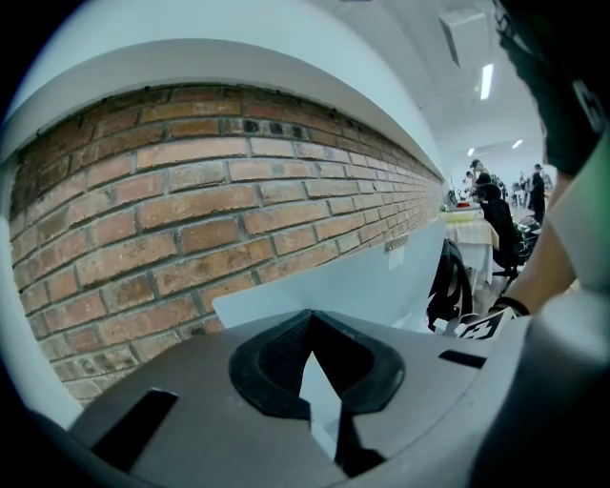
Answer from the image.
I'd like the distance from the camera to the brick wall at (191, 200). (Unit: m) 0.214
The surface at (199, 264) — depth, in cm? 22.2
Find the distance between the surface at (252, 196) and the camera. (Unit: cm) 28.0
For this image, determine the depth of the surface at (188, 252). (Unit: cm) 21.1
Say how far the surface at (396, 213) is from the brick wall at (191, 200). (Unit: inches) 32.6
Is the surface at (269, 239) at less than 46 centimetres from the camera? yep
